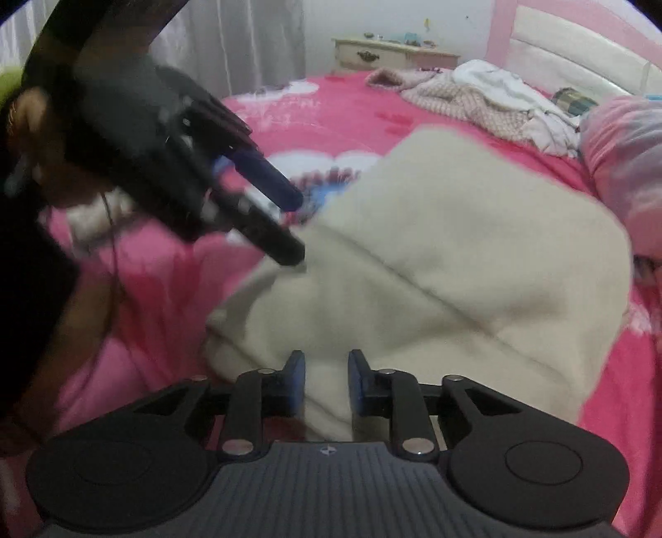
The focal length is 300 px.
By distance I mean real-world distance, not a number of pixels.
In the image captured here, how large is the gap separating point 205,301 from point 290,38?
5.150 ft

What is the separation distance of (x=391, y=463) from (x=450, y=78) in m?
0.794

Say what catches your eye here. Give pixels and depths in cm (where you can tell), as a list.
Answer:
- cream garment (455, 257)
- pink bed (352, 108): 54.4 cm

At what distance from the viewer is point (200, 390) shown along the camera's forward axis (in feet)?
0.260

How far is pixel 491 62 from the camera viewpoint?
980 mm

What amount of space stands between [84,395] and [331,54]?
1801mm

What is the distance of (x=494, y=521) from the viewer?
0.106ft

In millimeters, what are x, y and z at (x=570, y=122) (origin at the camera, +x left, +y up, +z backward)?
(-555, 373, -472)

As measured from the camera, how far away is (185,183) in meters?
0.122

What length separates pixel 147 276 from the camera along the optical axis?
0.250m

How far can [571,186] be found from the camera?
0.387 metres

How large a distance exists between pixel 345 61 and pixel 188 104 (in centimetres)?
152.4

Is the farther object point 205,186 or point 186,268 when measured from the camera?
point 186,268

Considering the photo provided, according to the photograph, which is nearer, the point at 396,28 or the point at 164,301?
the point at 164,301

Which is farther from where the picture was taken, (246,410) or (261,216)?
(261,216)

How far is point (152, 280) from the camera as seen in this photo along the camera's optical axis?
9.73 inches

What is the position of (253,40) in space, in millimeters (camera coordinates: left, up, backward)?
(347, 1125, -1066)

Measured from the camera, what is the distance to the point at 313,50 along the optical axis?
1322 millimetres
